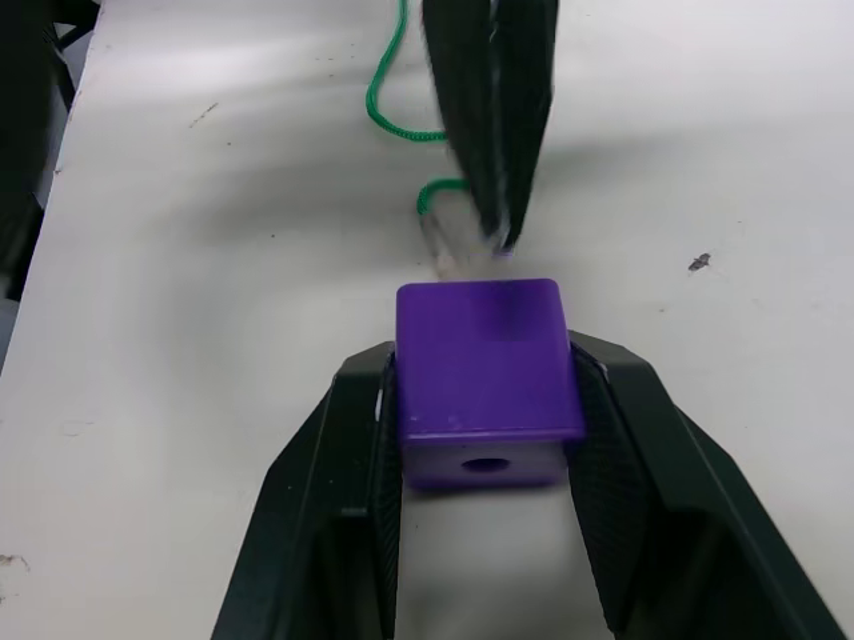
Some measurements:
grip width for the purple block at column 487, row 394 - 1.1 in
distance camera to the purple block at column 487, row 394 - 3.1 in
